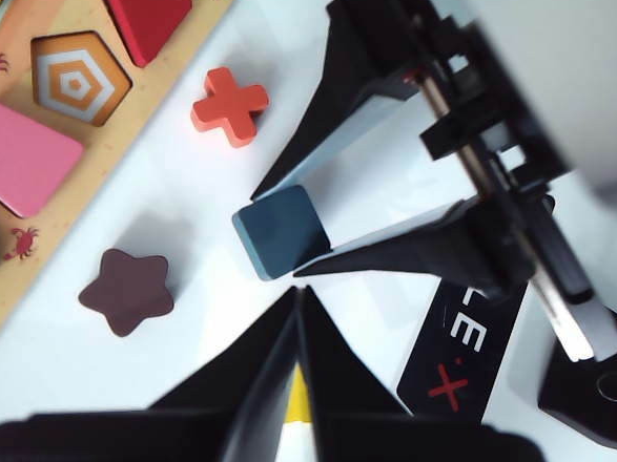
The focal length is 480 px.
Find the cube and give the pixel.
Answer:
(279, 230)

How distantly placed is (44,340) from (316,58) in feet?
0.630

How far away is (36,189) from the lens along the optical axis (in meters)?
0.189

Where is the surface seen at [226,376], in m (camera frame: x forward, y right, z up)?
(0.076, -0.013, -0.023)

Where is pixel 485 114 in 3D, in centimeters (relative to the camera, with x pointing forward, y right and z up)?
(13.0, 4.8, 3.2)

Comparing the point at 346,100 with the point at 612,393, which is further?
the point at 612,393

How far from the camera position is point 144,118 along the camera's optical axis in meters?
0.219

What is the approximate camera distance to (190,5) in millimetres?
226

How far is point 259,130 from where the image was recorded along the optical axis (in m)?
0.246

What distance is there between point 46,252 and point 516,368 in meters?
0.266

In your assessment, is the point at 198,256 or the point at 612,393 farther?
the point at 612,393

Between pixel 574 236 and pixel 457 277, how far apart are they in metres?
0.242

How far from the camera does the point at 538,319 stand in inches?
12.17

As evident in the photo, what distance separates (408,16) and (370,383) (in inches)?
4.17

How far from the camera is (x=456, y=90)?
0.449ft

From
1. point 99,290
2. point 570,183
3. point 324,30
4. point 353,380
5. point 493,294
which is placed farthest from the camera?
point 570,183

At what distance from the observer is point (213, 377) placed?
0.249 feet

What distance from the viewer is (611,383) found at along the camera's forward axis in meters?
0.297
